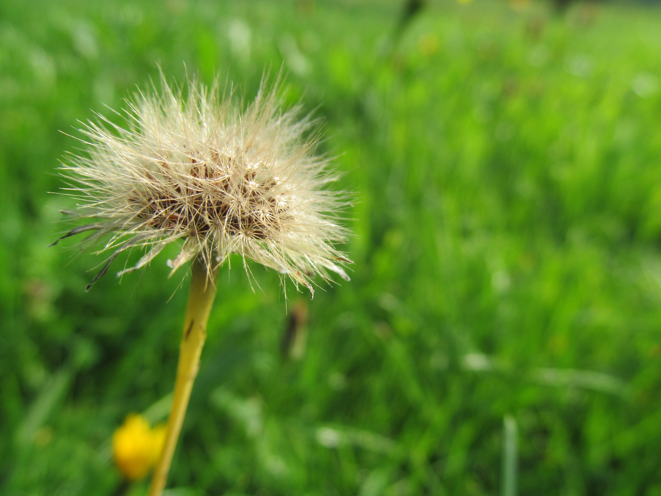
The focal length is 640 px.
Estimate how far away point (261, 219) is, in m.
0.075
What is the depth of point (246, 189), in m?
0.076
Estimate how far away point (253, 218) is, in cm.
7.5
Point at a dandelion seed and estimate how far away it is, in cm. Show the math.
Location: (210, 185)
Edge pixels: (65, 165), (345, 205)
Size in pixels = √((345 - 65)² + (205 - 165)²) = 283 px
Physical size ≈ 3.4 cm
Depth = focal length × physical size / size in pixels = 640 × 3.4 / 283 = 7.7 cm
